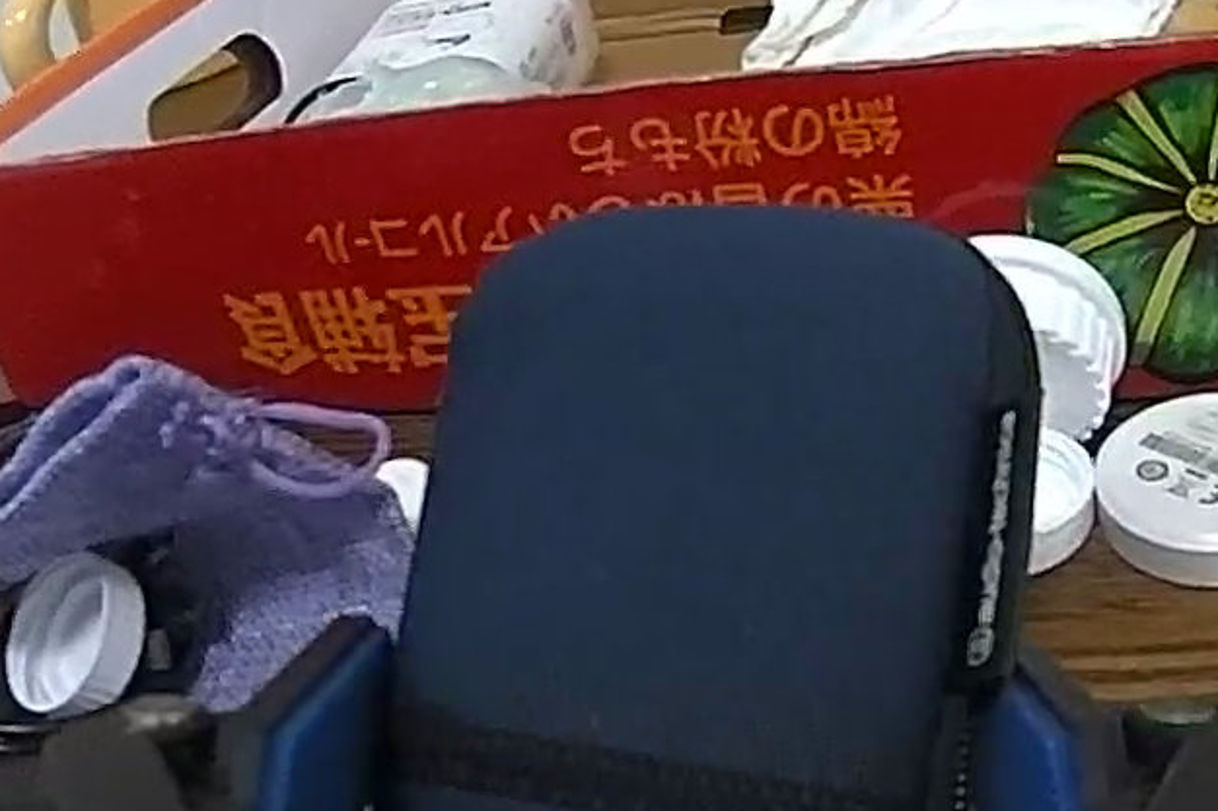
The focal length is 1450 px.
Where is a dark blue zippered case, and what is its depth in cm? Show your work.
Location: (697, 613)
Opposite edges: (409, 595), (1006, 668)
Size in pixels = √((1006 − 409)² + (668 − 595)²) = 601 px
Actual size ≈ 5.3 cm
Distance from the camera = focal length × actual size ÷ size in pixels = 1450 × 5.3 ÷ 601 = 12.8 cm
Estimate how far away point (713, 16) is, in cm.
48.3
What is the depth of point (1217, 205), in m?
0.226
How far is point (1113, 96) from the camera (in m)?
0.222
